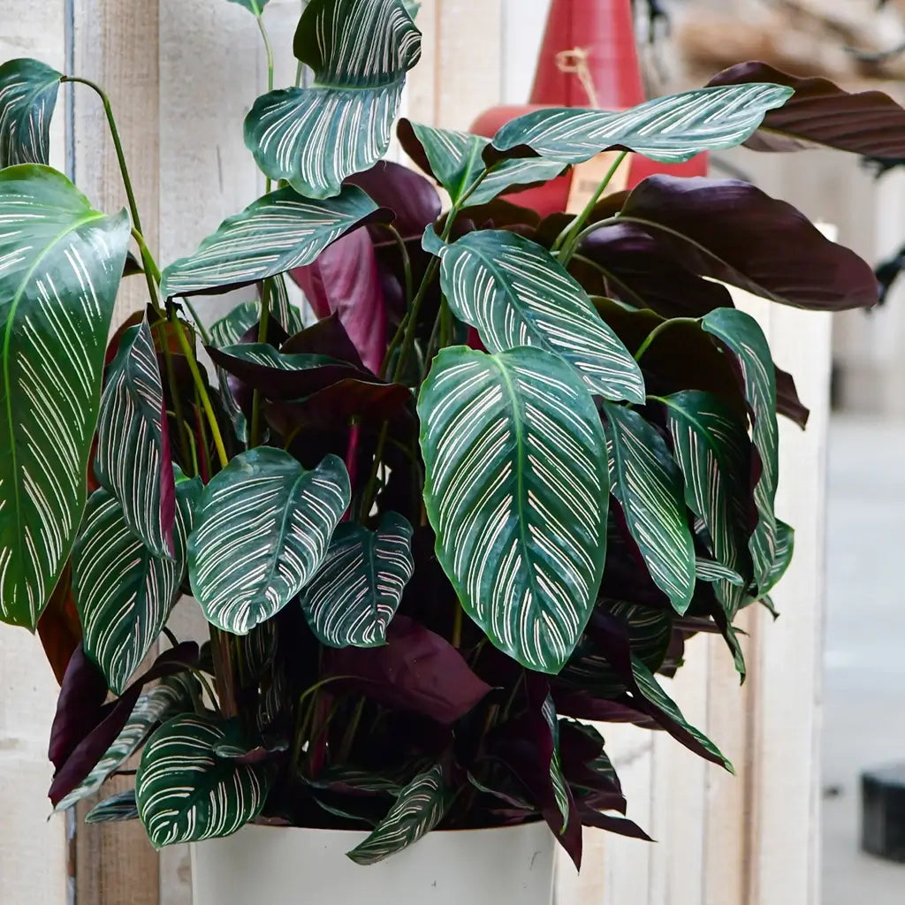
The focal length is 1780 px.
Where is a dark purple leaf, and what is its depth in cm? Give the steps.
Position in the image: (749, 242)
Edges: (632, 192), (876, 295)
Size in the image = sqrt((876 - 632)^2 + (295 - 192)^2) = 265 px
True size: about 17.5 cm
Distance = focal length * true size / size in the image = 1780 * 17.5 / 265 = 117.5 cm
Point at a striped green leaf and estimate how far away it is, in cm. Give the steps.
Position in the image: (516, 496)
Edges: (494, 354), (545, 670)
Size in the image = sqrt((545 - 494)^2 + (670 - 354)^2) = 320 px
True size: about 17.7 cm
Distance = focal length * true size / size in the image = 1780 * 17.7 / 320 = 98.5 cm
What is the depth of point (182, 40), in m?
1.42
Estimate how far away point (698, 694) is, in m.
1.67
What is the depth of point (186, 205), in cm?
143.8
